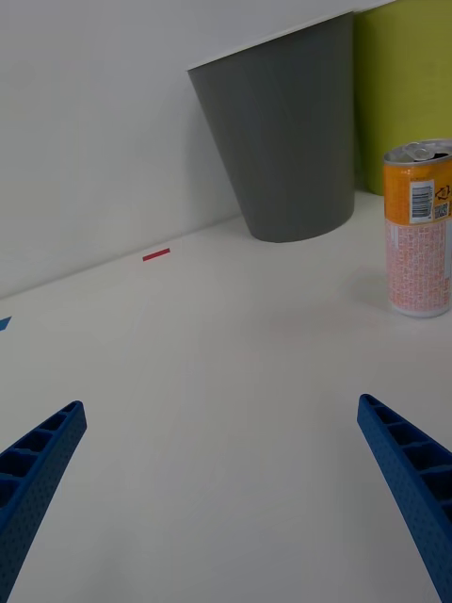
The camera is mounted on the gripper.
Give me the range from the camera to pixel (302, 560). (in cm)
18.5 cm
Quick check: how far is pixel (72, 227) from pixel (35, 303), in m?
0.132 m
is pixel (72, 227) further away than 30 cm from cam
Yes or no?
Yes
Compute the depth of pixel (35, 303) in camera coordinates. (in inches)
22.0 in
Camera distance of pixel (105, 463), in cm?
26.9 cm
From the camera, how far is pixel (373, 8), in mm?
405 mm
